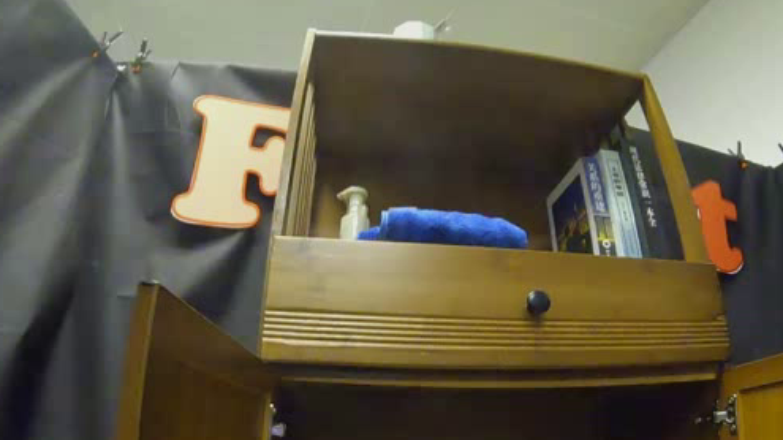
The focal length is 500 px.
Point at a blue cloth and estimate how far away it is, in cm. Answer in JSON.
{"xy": [427, 227], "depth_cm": 56.2}
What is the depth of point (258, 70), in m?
1.025
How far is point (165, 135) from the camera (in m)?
0.930
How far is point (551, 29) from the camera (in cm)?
218.9
